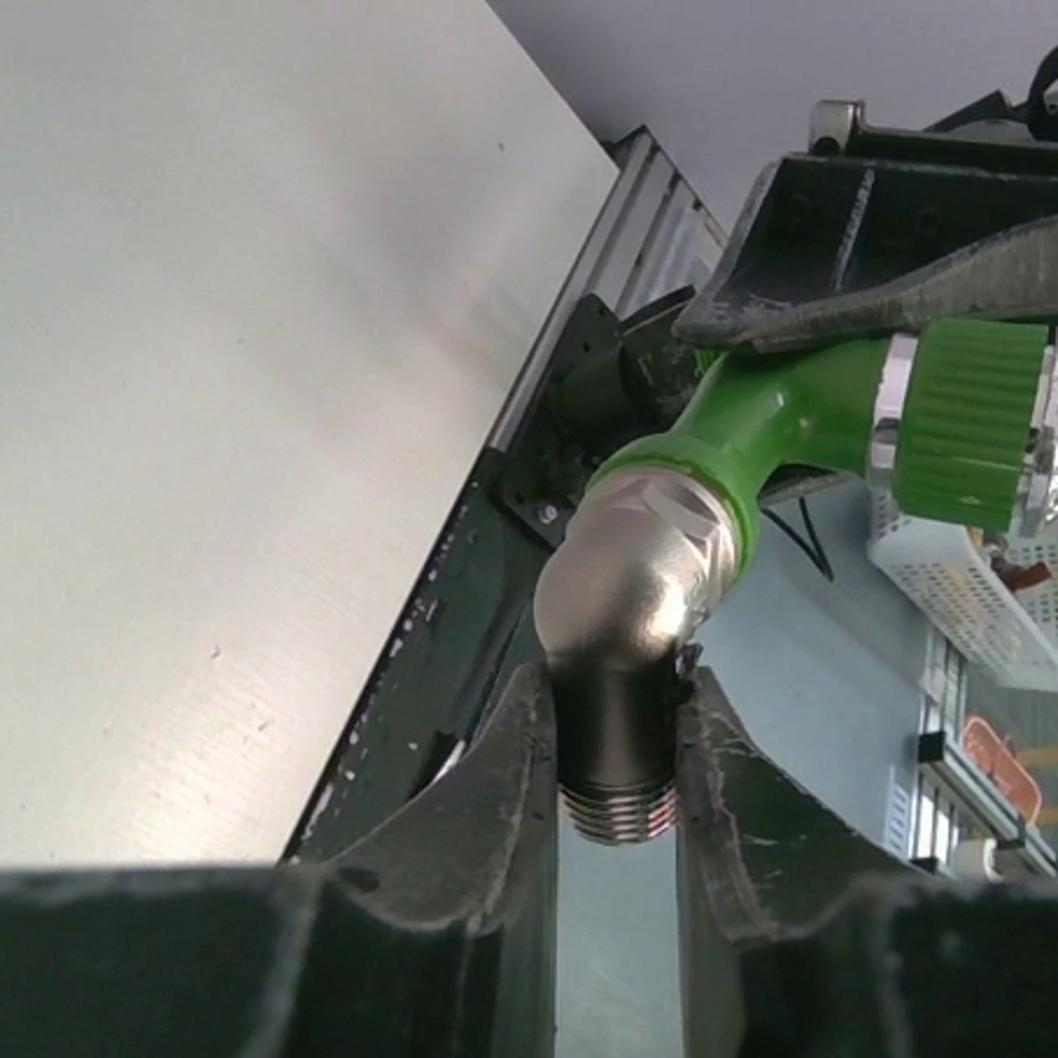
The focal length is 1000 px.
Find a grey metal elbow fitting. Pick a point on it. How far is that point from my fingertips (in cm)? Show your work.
Where the fingertips would meet: pixel (624, 682), depth ≈ 14.9 cm
Grey metal elbow fitting: pixel (639, 572), depth ≈ 13.2 cm
Ahead = object depth - fingertip depth = 13.2 - 14.9 = -1.7 cm
Right of the fingertips ≈ 0.2 cm
Down from the fingertips ≈ -1.7 cm
Total distance = sqrt(ahead^2 + right^2 + down^2) = sqrt((-1.7)^2 + 0.2^2 + (-1.7)^2) = 2.4 cm
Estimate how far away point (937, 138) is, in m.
0.23
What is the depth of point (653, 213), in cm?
79.5
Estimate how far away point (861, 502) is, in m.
0.94
